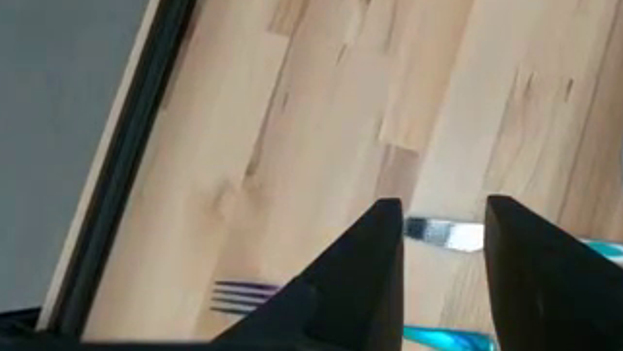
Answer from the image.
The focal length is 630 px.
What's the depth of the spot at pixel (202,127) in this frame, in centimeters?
about 51.2 cm
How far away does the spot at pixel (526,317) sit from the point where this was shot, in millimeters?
about 81 mm
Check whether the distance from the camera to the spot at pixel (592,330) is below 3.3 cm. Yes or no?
no
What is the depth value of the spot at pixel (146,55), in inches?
about 20.5 in
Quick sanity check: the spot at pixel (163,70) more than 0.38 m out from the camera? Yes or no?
yes
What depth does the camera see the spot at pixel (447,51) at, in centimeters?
about 43.6 cm
